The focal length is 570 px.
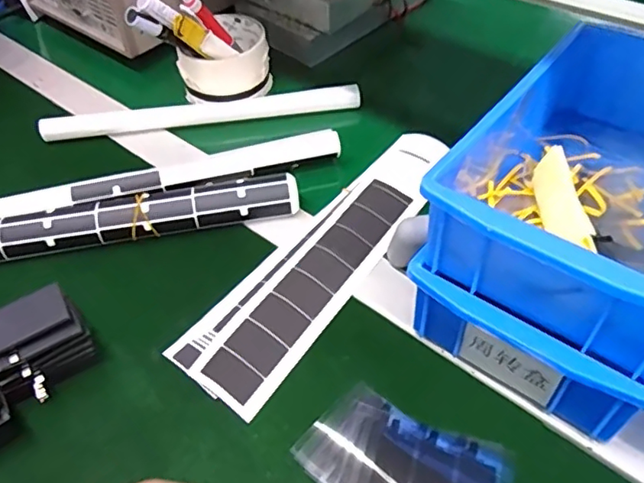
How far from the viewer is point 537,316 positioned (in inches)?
11.46

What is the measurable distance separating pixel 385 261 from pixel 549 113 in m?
0.16

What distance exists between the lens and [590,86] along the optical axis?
1.308 feet

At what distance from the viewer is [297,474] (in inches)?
12.33

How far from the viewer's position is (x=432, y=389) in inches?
13.73

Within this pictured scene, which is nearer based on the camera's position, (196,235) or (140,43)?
(196,235)

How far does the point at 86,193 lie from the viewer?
0.44m

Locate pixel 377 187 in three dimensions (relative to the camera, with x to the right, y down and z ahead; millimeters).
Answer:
(43, -42, 452)

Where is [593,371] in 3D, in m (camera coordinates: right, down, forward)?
(0.128, 0.062, 0.281)

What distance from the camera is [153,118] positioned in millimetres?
524

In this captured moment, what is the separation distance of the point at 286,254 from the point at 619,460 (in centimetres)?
23.3

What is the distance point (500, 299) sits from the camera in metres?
0.30

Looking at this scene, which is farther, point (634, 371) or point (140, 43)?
point (140, 43)

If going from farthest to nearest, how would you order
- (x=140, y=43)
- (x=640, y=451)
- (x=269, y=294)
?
(x=140, y=43) → (x=269, y=294) → (x=640, y=451)

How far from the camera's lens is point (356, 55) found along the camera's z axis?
2.041 feet

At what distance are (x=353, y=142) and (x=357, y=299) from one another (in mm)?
208

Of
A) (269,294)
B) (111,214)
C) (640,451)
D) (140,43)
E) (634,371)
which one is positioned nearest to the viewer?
(634,371)

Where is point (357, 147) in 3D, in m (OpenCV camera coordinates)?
(0.034, -0.090, 0.549)

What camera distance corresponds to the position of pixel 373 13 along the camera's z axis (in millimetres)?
611

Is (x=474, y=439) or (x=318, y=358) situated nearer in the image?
(x=474, y=439)

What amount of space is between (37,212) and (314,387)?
0.26 meters

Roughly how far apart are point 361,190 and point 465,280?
0.522 feet

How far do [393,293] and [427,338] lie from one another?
0.165 feet
